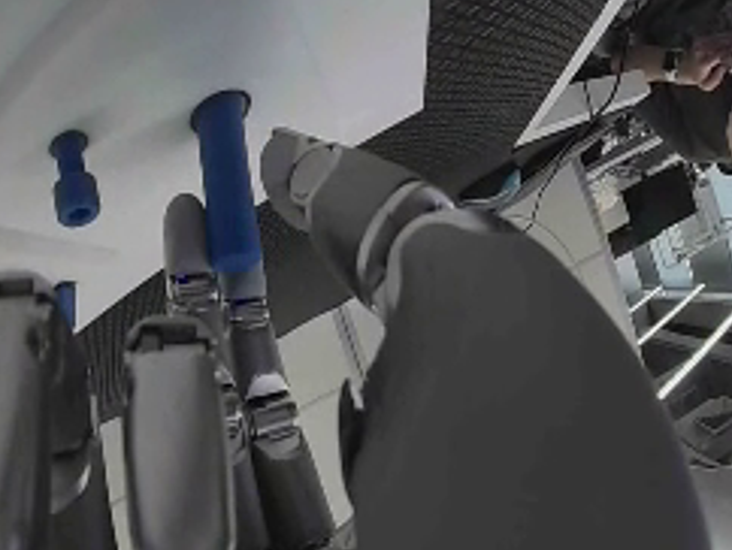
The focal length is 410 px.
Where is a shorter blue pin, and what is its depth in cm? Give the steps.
Position in the image: (77, 176)
Edge pixels: (71, 131), (78, 227)
Apparent size = √((78 - 71)² + (227 - 131)²) = 96 px
True size ≈ 2.4 cm
Distance = focal length × true size / apparent size = 410 × 2.4 / 96 = 10.2 cm
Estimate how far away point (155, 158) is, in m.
0.137
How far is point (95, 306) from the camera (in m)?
0.231
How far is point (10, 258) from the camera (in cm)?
13.0
